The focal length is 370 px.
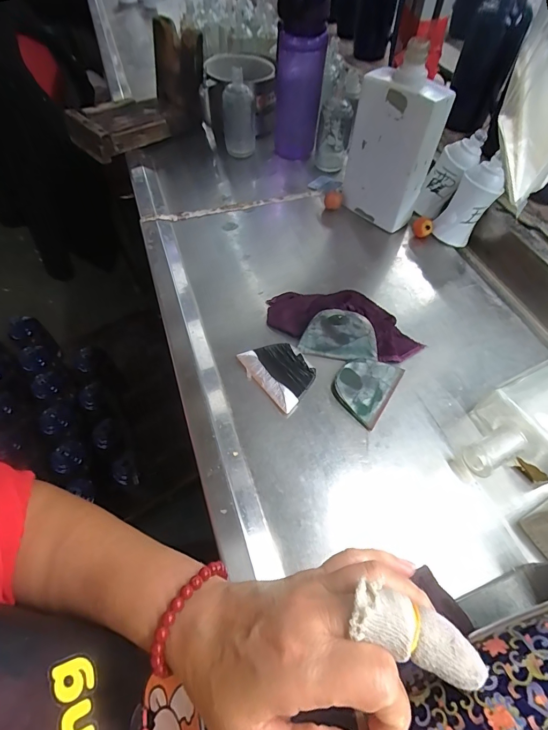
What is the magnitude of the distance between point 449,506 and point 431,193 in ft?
1.47

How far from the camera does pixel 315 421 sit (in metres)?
0.37

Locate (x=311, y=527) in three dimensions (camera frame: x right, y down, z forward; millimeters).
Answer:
(32, 139, 316)

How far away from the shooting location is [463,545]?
1.038 ft

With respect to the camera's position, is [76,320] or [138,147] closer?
[138,147]

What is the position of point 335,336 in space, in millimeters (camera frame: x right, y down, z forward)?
(70, -32, 415)

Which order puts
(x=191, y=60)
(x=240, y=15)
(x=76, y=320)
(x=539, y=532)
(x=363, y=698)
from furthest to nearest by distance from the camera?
(x=76, y=320) → (x=240, y=15) → (x=191, y=60) → (x=539, y=532) → (x=363, y=698)

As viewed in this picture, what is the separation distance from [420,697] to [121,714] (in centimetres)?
15.9

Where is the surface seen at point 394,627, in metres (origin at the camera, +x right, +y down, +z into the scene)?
(0.055, 0.120, 0.168)

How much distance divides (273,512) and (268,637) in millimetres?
146

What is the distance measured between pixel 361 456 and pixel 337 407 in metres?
0.06

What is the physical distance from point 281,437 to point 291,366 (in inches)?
3.10

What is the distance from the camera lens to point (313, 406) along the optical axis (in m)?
0.38

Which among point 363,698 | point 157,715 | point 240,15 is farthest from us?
point 240,15

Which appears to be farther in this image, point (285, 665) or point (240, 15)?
point (240, 15)

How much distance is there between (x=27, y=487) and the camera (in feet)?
0.96

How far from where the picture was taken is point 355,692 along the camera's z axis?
155mm

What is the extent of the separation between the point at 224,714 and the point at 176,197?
25.76 inches

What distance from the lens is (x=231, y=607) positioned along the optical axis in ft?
0.67

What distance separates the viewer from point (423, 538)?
1.048 feet

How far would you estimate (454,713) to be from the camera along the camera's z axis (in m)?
0.17

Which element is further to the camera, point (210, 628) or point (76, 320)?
point (76, 320)

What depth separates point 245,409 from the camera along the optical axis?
38.2 cm
